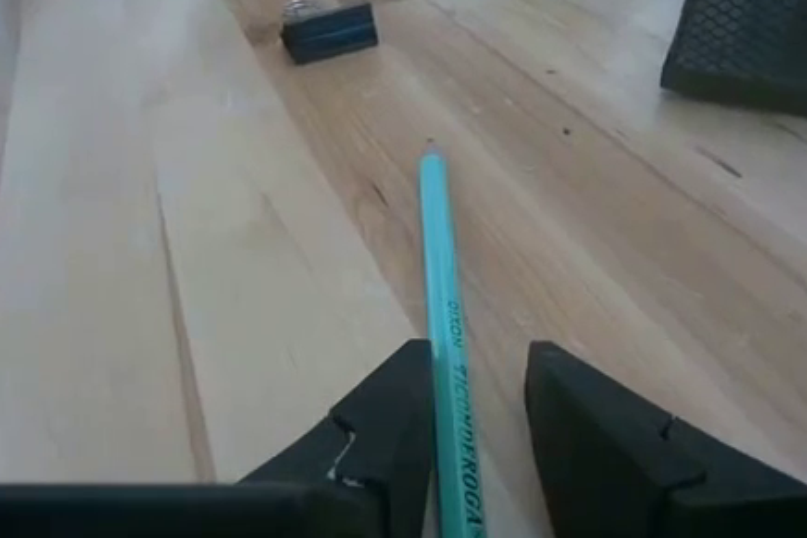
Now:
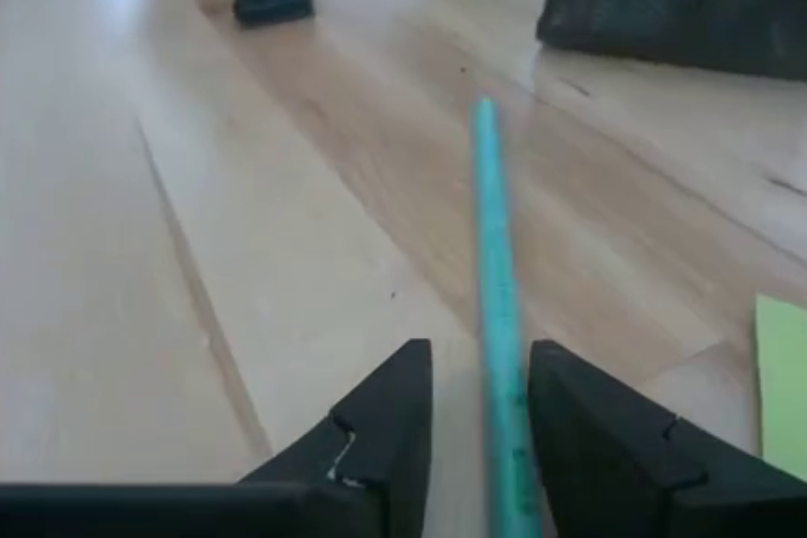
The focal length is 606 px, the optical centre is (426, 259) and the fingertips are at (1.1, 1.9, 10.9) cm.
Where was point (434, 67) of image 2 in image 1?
[521, 122]
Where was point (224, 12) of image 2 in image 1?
[272, 39]
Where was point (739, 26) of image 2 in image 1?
out of view
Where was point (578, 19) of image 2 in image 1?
[713, 60]
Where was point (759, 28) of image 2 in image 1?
out of view
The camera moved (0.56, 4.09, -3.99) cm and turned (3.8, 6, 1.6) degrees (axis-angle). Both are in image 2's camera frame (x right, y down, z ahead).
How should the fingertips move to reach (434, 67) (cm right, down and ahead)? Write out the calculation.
Same point in image 1: (521, 122)
Lens distortion: small
Corrected for the turn = (521, 122) rotated by (-3.8, -6, -1.6) degrees = (453, 163)
Disparity in y = 163 - 67 = 96 px
Pixels from centre = 163 - 259 = -96 px
Depth = (focal length * move down - pixels from centre * move ahead) / disparity = (606 * 4.09 - (-96) * (-3.99)) / 96 = (2478.54 - 383.04) / 96 = 2095.5 / 96 = 21.8 cm
Right of the camera = (x - centre x) * depth / focal length = (434 - 426) * 21.8 / 606 = 0.3 cm
Down from the camera = (y - centre y) * depth / focal length = (67 - 259) * 21.8 / 606 = -6.9 cm
From the fingertips = (right, down, depth) - fingertips = (0.3, -6.9, 21.8) - (1.1, 1.9, 10.9) = (-0.8, -8.8, 10.9) cm
Between the fingers? no
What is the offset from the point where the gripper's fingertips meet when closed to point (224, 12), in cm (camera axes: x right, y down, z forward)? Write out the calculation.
Same point in image 1: (272, 39)
Lens distortion: small
Corrected for the turn = (272, 39) rotated by (-3.8, -6, -1.6) degrees = (201, 82)
Disparity in y = 82 - 12 = 70 px
Pixels from centre = 82 - 259 = -177 px
Depth = (focal length * move down - pixels from centre * move ahead) / disparity = (606 * 4.09 - (-177) * (-3.99)) / 70 = (2478.54 - 706.23) / 70 = 1772.31 / 70 = 25.3 cm
Right of the camera = (x - centre x) * depth / focal length = (224 - 426) * 25.3 / 606 = -8.4 cm
Down from the camera = (y - centre y) * depth / focal length = (12 - 259) * 25.3 / 606 = -10.3 cm
From the fingertips = (right, down, depth) - fingertips = (-8.4, -10.3, 25.3) - (1.1, 1.9, 10.9) = (-9.5, -12.2, 14.4) cm
Between the fingers? no
